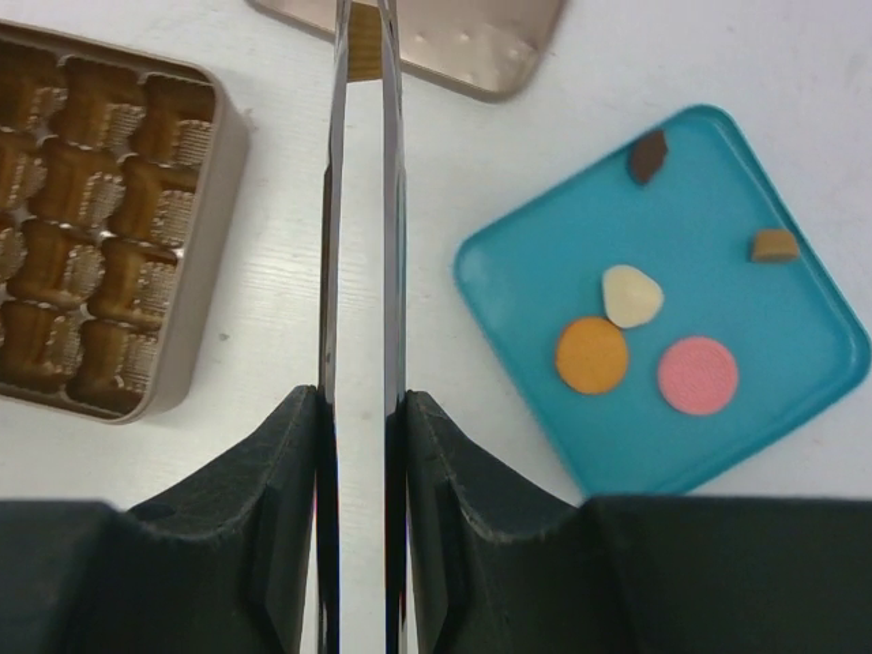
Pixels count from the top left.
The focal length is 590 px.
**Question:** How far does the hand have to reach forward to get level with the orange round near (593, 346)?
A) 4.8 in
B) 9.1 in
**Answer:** A

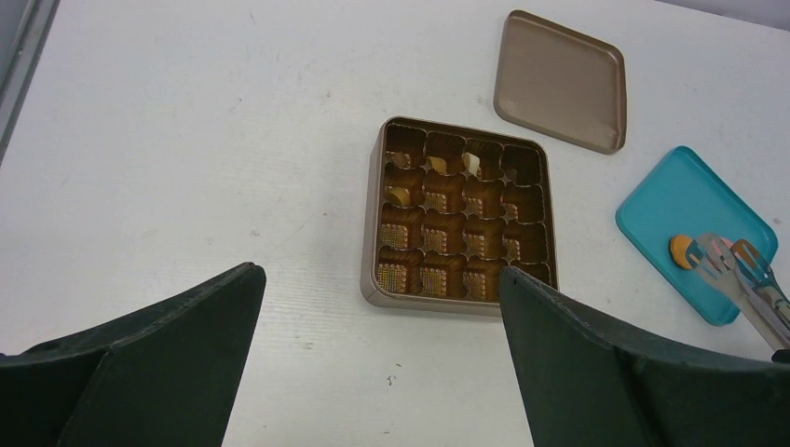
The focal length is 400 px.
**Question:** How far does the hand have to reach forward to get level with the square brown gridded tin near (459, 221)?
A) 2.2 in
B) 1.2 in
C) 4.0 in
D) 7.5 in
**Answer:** D

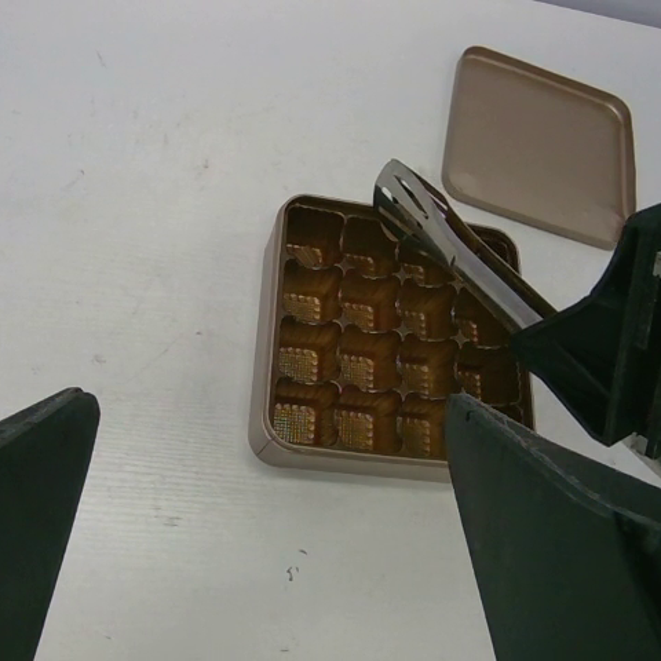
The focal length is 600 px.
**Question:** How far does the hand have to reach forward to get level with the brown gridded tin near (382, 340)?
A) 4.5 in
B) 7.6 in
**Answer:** B

